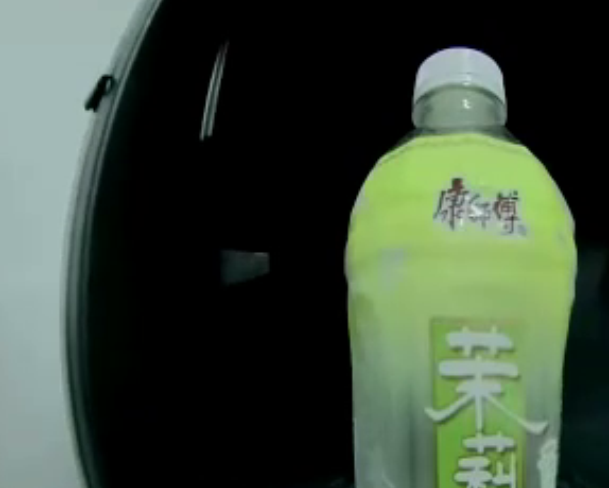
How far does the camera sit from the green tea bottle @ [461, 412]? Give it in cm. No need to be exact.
The camera is 5cm from the green tea bottle @ [461, 412].
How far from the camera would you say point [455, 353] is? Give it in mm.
53mm.
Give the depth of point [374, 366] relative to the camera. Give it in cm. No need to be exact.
Somewhere near 7cm.
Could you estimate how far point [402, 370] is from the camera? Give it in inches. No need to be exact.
2in.
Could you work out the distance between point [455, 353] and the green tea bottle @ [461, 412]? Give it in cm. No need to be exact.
Just about 1cm.
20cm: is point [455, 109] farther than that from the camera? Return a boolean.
False
